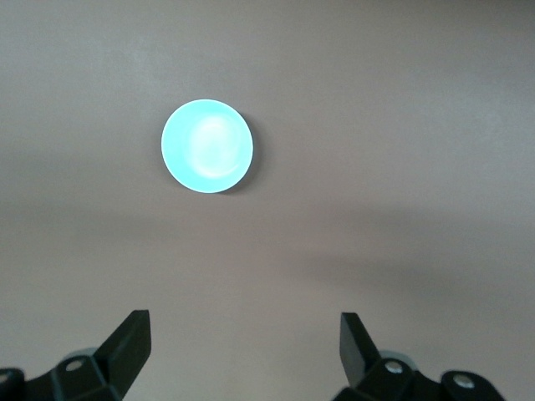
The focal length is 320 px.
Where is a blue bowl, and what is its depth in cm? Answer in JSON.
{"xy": [206, 146], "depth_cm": 45.2}
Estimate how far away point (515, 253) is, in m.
0.465
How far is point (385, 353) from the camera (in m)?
0.503
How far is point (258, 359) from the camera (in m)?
0.523
